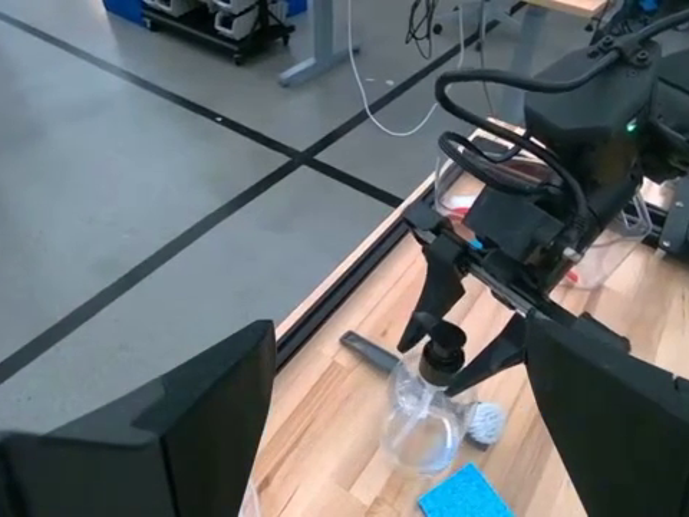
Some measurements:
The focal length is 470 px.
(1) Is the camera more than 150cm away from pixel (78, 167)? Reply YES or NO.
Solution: YES
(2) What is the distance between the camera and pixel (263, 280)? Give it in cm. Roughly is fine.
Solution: 171cm
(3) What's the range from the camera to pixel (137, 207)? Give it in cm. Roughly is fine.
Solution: 196cm
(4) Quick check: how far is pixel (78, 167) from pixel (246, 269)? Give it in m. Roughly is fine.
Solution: 1.03m
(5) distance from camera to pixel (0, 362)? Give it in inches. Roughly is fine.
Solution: 58in
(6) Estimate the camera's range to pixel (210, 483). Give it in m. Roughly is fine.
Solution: 0.07m
